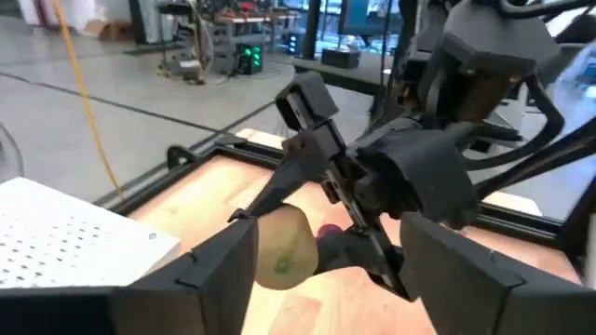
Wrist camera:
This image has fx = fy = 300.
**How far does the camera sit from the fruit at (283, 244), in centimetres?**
It's about 17.4 cm away.

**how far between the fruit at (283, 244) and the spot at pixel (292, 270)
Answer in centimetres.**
They're about 1.7 cm apart.

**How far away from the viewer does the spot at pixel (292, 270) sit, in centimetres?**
Somewhere near 17.6 cm.

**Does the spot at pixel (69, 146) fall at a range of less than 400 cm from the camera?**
yes

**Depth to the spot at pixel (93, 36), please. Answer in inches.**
It's about 224.4 in away.

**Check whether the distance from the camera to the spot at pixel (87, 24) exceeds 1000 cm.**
no

